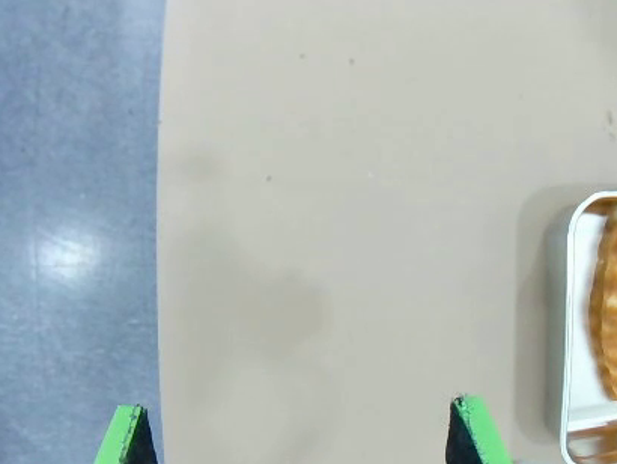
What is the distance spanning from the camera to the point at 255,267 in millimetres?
361

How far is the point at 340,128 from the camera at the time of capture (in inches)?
14.05

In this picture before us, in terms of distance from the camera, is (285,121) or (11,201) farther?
(11,201)

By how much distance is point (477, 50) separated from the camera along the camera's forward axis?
0.353m

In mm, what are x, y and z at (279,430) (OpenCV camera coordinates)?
(-21, 139, 366)

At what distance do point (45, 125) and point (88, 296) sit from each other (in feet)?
1.400

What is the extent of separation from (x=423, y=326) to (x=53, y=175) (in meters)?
1.119

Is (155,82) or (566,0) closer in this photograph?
(566,0)

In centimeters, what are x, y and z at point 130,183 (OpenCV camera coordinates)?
(-41.0, -11.6, 121.2)

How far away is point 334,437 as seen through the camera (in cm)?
36.5

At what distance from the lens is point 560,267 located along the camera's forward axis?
0.343 m

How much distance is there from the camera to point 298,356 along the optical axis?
363 mm

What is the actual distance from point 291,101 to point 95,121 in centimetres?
99.9

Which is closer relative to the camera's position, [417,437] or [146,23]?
[417,437]

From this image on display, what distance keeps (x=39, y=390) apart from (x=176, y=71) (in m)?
1.186

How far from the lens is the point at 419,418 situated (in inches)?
14.31

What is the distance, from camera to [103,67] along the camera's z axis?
1.204 metres

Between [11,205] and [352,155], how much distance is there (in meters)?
1.157

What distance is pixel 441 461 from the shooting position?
364 mm

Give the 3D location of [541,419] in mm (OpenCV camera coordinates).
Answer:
(172, 136, 362)

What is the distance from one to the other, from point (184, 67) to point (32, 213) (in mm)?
1048
